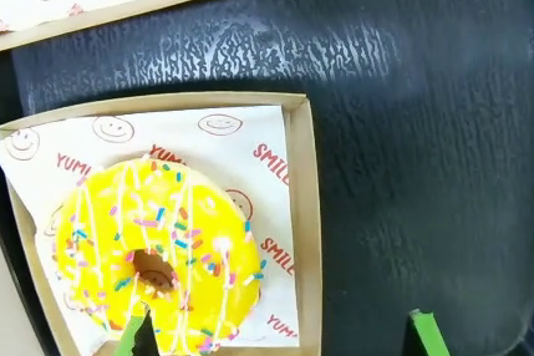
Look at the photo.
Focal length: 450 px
Query: Imagine arms parked at each side of the frame. Which arm, right or left, would need to stretch less to reach the yellow donut?
Options: right | left
Result: left
Query: To lose sight of the yellow donut as quickly as possible by panning, which way should the camera go, left or right?
Options: left | right
Result: right
